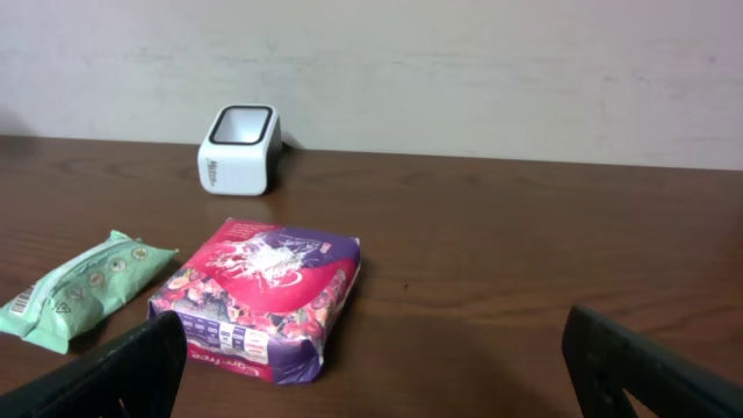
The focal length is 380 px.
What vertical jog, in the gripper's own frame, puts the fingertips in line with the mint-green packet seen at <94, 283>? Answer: down by 114 millimetres
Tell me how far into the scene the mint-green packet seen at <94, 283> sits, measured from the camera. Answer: 307 millimetres
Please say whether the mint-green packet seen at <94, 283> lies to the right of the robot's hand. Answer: no
